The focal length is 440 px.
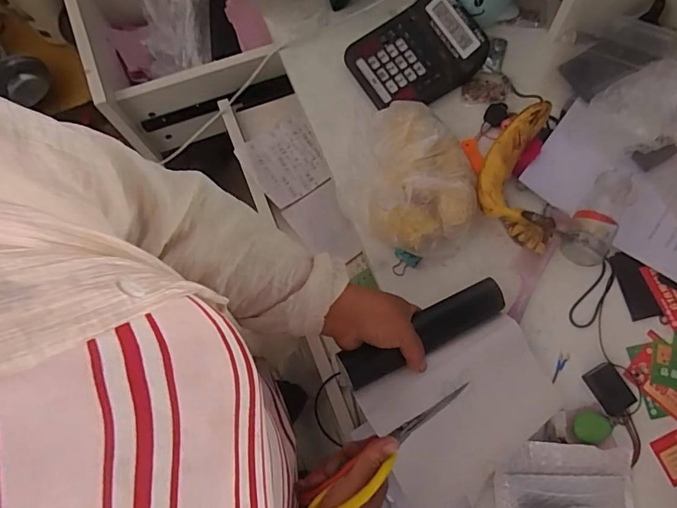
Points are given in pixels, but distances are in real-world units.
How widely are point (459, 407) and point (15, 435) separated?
15.41 inches

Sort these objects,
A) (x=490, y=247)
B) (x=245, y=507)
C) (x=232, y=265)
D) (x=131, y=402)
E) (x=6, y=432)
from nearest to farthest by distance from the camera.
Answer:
(x=6, y=432), (x=131, y=402), (x=245, y=507), (x=232, y=265), (x=490, y=247)

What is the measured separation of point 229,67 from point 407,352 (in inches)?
23.24

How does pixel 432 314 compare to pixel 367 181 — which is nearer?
pixel 432 314

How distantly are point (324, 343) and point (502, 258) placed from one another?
0.925 feet

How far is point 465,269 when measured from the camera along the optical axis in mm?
560

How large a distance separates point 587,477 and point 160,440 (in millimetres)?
477

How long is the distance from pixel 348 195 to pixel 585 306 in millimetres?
344

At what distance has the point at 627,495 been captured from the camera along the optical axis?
0.456 metres

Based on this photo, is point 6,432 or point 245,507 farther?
point 245,507

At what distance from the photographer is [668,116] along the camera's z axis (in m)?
0.525

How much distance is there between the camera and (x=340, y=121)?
0.621 metres

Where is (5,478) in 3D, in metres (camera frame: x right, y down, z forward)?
(-0.120, 0.082, 0.170)

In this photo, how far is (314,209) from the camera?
725 millimetres

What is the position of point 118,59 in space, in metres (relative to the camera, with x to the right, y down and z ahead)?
(-0.398, -0.355, 0.889)

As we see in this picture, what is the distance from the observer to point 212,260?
0.369 metres

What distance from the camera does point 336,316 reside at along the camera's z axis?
409 mm

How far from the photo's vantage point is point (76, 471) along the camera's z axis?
0.613 ft

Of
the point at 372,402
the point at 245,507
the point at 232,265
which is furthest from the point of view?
the point at 372,402

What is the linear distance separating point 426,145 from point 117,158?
0.359m

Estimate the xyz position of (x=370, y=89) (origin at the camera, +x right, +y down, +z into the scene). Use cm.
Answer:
(5.1, -23.6, 64.9)

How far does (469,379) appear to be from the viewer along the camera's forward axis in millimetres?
462

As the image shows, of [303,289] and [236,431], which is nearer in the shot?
[236,431]
